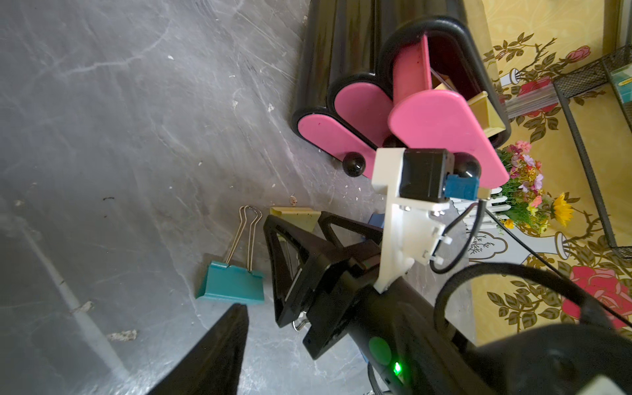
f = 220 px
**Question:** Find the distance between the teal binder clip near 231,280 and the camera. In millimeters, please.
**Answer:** It's roughly 182 mm from the lens.

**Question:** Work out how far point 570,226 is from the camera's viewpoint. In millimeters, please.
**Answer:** I'd estimate 568 mm.

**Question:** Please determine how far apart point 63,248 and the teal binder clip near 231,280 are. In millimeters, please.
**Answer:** ~103 mm

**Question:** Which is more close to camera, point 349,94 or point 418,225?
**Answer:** Point 418,225 is in front.

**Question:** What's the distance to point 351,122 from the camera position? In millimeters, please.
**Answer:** Point 351,122 sits about 237 mm away.

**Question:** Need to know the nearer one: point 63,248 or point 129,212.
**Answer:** Going with point 63,248.

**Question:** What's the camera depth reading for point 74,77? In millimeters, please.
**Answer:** The camera is 150 mm from point 74,77.

